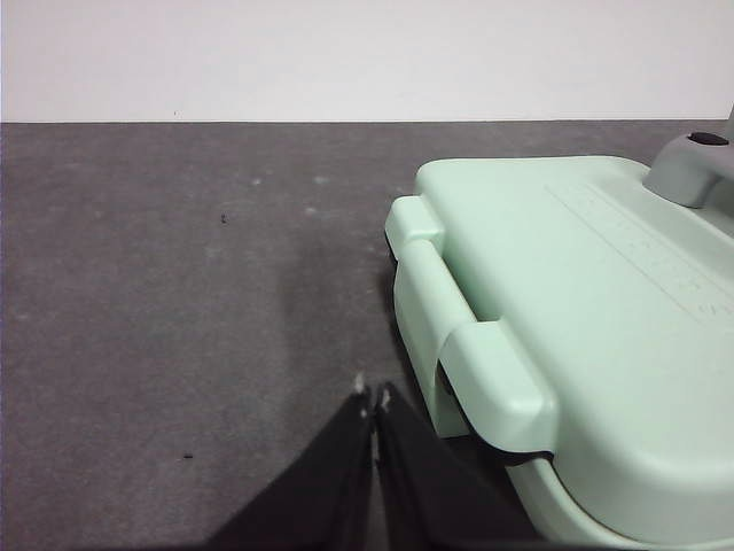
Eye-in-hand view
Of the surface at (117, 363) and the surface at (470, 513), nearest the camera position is the surface at (470, 513).
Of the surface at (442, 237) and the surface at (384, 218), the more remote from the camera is the surface at (384, 218).
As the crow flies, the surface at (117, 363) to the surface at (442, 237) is 0.196 metres.
